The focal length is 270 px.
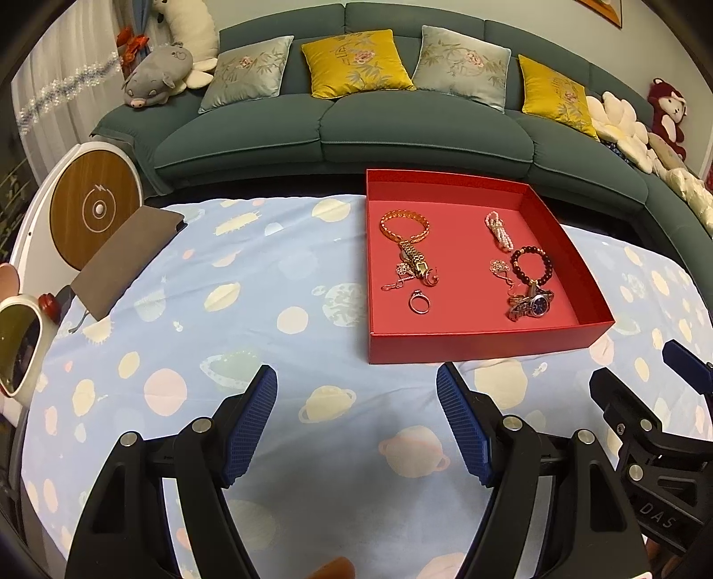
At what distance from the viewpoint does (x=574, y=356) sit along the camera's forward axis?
21.3cm

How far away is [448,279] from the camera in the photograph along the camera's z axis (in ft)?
0.91

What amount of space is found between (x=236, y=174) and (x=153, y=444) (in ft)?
3.33

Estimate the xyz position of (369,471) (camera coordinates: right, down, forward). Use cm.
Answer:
(0.8, 12.3, 17.0)

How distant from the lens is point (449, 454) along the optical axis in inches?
6.85

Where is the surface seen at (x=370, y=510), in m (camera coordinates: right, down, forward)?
(0.009, 0.147, 0.151)

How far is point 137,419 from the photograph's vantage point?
180 mm

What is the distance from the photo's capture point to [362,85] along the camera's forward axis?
84.6 cm

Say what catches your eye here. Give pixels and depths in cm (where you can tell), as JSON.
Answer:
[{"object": "shallow red box", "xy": [473, 348], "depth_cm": 19.9}, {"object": "dark bead bracelet", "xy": [533, 264]}, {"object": "gold watch", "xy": [413, 258], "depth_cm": 27.6}, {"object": "orange bangle", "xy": [404, 225]}, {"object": "teal sofa", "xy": [357, 129], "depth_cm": 72.1}, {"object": "ring", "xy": [419, 303]}]

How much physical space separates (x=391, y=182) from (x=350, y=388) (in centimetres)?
26.1

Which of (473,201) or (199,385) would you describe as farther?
(473,201)

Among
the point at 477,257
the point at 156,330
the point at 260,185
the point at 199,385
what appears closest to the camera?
the point at 199,385

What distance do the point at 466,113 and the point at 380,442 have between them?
984 millimetres

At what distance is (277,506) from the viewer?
0.495ft

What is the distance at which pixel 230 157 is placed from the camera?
77.6 centimetres

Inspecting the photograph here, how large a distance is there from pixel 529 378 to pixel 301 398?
0.648 feet

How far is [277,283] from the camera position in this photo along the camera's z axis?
0.902 feet

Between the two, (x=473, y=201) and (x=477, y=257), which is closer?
(x=477, y=257)
